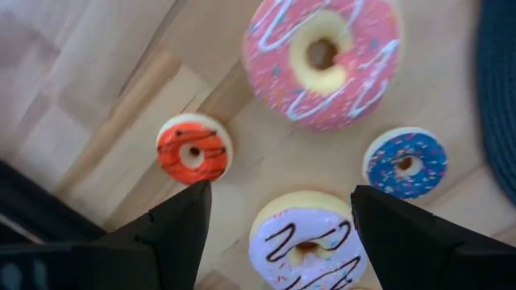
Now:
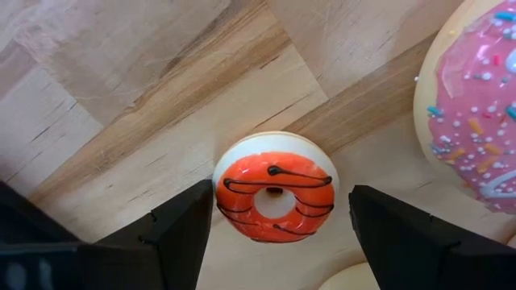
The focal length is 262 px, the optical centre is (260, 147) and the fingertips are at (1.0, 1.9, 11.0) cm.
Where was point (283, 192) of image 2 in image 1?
[200, 150]
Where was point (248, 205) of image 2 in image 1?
[174, 159]
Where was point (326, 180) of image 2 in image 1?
[214, 132]
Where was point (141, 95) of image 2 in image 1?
[110, 109]
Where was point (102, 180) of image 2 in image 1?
[98, 170]
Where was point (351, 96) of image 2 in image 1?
[224, 85]
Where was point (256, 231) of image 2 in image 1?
[185, 176]
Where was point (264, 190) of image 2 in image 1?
[186, 150]
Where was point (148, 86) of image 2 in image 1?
[113, 104]
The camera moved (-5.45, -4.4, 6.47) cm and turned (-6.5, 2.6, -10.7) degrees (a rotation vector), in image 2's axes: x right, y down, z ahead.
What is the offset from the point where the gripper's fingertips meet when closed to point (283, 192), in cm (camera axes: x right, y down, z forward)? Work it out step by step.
Match in image 1: (200, 150)
Lens distortion: small
Without the rotation = (200, 150) rotated by (6.5, -2.6, 10.7) degrees = (190, 108)
Disparity in x = 190 - 283 = -93 px
Pixels from centre = 190 - 260 = -70 px
Depth = (focal length * move right - pixels from centre * move ahead) / disparity = (262 * (-5.45) - (-70) * 6.47) / (-93) = (-1427.9 - (-452.9)) / (-93) = -975 / (-93) = 10.5 cm
Right of the camera = (x - centre x) * depth / focal length = (283 - 260) * 10.5 / 262 = 0.9 cm
Down from the camera = (y - centre y) * depth / focal length = (192 - 147) * 10.5 / 262 = 1.8 cm
Offset = (right, down, depth) - fingertips = (0.9, 1.8, 10.5) - (1.0, 1.9, 11.0) = (-0.1, -0.1, -0.5) cm
Would closing now pinch that exact spot? yes
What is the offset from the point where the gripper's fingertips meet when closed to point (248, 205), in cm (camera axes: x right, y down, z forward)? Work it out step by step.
Match in image 1: (174, 159)
Lens distortion: small
Without the rotation = (174, 159) rotated by (6.5, -2.6, 10.7) degrees = (162, 112)
Disparity in y = 112 - 205 = -93 px
Pixels from centre = 112 - 147 = -35 px
Depth = (focal length * move down - pixels from centre * move ahead) / disparity = (262 * (-4.4) - (-35) * 6.47) / (-93) = (-1152.8 - (-226.45)) / (-93) = -926.35 / (-93) = 10.0 cm
Right of the camera = (x - centre x) * depth / focal length = (248 - 260) * 10.0 / 262 = -0.5 cm
Down from the camera = (y - centre y) * depth / focal length = (205 - 147) * 10.0 / 262 = 2.2 cm
Offset = (right, down, depth) - fingertips = (-0.5, 2.2, 10.0) - (1.0, 1.9, 11.0) = (-1.5, 0.3, -1.0) cm
Would closing now pinch that exact spot? yes
